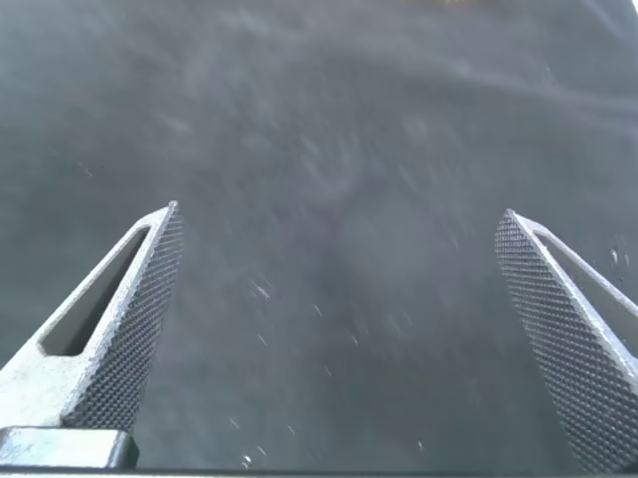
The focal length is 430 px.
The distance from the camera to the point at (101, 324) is 0.085 metres.
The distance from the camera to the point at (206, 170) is 0.257 metres.
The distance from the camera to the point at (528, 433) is 0.208 metres.
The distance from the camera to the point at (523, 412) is 0.212 metres.
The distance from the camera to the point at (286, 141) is 0.274 metres.
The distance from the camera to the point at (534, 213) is 0.271 metres.
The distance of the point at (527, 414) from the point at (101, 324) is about 0.205 metres.
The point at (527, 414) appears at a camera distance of 0.212 metres.
